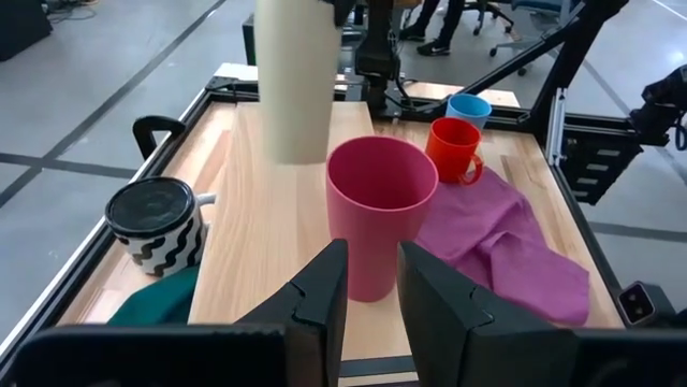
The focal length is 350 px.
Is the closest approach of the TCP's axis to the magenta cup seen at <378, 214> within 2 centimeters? No
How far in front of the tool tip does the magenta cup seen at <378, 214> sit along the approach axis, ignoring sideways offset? 10.4 centimeters
